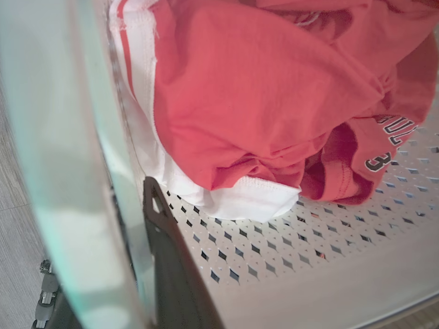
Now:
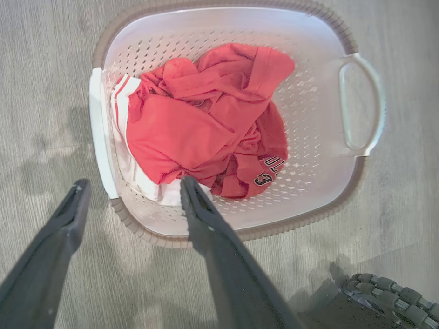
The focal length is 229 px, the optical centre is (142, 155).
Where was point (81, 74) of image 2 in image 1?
out of view
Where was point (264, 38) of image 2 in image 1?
out of view
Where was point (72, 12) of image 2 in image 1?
out of view
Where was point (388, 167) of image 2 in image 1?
hidden
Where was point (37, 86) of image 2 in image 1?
out of view
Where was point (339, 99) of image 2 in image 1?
out of view
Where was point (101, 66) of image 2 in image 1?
out of view
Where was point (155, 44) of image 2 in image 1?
out of view
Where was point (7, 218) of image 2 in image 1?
out of view
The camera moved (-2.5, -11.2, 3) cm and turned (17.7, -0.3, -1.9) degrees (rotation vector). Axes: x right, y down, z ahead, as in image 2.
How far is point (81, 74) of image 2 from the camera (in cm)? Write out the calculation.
Match in image 1: out of view, so can't triangulate
Estimated depth ≈ 36.1 cm
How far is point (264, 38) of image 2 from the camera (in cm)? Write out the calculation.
Match in image 1: out of view, so can't triangulate
Estimated depth ≈ 28.7 cm
